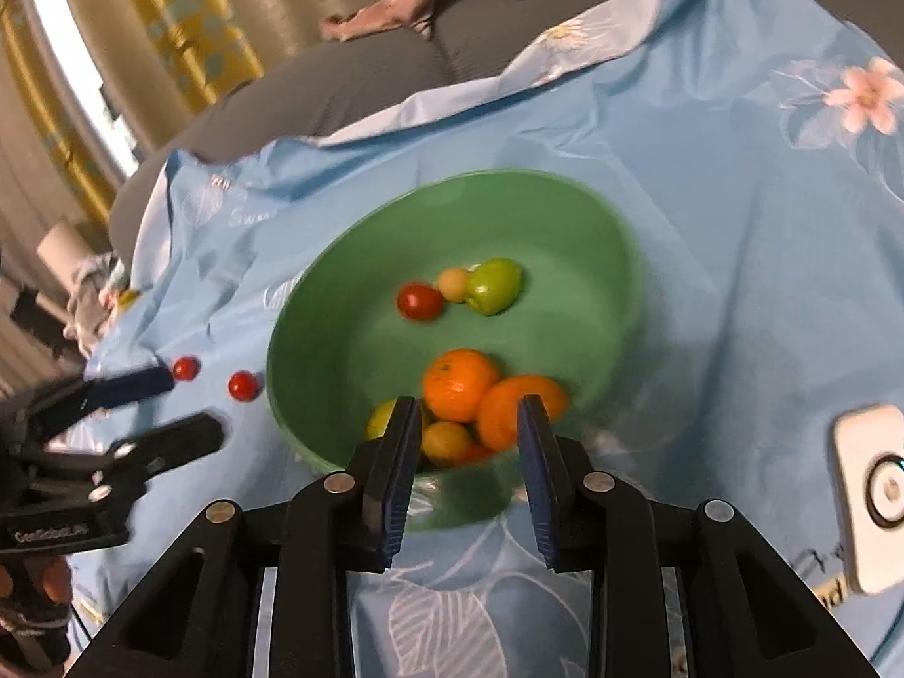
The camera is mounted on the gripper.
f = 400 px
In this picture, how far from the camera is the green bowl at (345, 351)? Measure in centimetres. It's roughly 26.4 centimetres from the lens.
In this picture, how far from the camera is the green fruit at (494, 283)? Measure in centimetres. It's roughly 25.7 centimetres from the lens.
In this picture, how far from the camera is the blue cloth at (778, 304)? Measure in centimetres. It's roughly 20.0 centimetres from the lens.
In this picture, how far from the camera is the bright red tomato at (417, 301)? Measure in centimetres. It's roughly 27.0 centimetres from the lens.
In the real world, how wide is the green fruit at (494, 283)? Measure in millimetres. About 36 millimetres across.
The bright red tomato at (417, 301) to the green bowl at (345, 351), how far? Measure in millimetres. Straight line: 61 millimetres.
